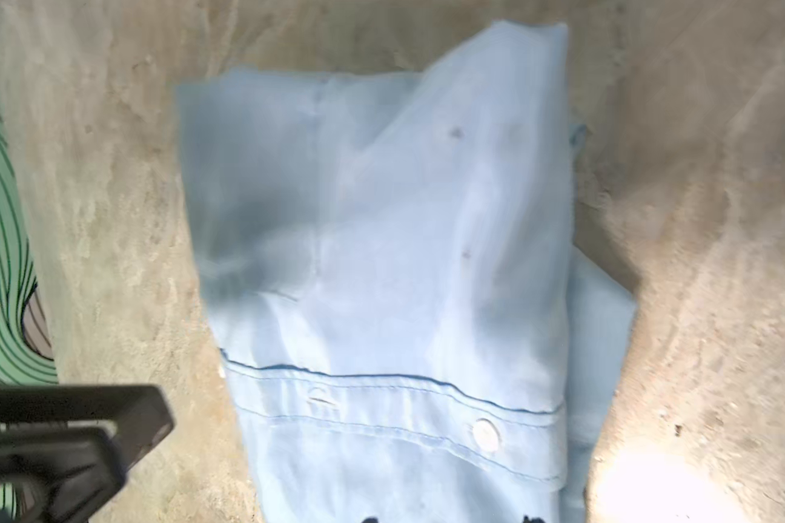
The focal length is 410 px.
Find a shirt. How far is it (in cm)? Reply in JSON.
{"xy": [386, 233], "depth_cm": 14.3}
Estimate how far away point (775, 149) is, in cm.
13.9
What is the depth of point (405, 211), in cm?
13.8
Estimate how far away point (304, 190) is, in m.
0.151
